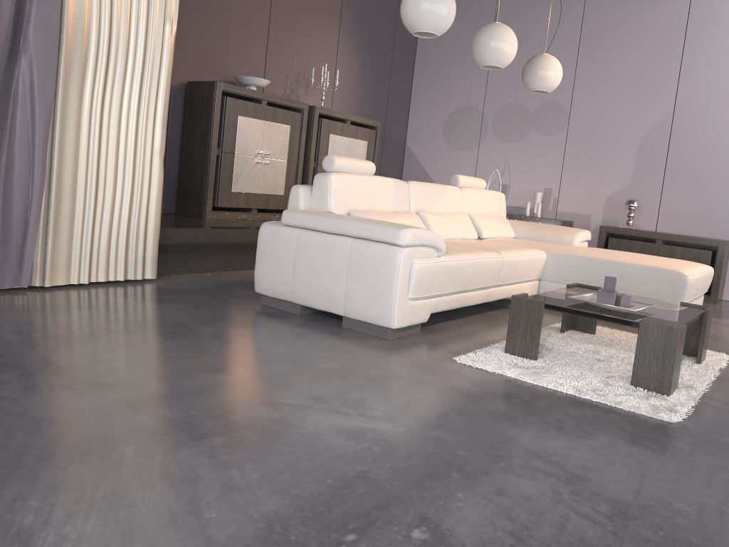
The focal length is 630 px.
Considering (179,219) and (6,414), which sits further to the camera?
(179,219)

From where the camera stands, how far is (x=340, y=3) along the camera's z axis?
649 centimetres

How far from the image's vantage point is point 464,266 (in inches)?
131

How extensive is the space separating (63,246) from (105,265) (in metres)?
0.27

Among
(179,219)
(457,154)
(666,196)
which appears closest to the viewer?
(179,219)

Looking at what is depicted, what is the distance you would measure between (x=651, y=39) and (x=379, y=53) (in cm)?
281

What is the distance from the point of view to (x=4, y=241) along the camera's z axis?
9.80 feet

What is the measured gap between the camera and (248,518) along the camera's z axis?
1.30 m

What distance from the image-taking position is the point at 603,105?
21.1ft

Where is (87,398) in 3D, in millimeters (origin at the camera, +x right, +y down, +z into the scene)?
(-812, 458, 1851)

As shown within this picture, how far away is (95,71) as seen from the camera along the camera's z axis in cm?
329

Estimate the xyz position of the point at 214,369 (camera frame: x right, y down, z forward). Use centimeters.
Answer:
(-53, 45, 225)

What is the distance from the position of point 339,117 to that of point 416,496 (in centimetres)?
502

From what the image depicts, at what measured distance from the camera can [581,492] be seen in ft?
5.21

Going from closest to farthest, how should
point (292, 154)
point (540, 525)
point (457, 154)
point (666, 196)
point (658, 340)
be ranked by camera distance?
point (540, 525)
point (658, 340)
point (292, 154)
point (666, 196)
point (457, 154)

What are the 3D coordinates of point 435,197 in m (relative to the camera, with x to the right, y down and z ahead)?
(0.49, -0.31, 4.32)

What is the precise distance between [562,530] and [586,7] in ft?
20.5

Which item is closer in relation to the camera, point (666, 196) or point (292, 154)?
point (292, 154)

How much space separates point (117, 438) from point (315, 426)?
0.54 m

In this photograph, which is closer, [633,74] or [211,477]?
[211,477]

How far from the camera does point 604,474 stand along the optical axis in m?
1.71

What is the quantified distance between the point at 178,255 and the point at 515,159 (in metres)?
4.21

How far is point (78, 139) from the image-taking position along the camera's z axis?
328cm
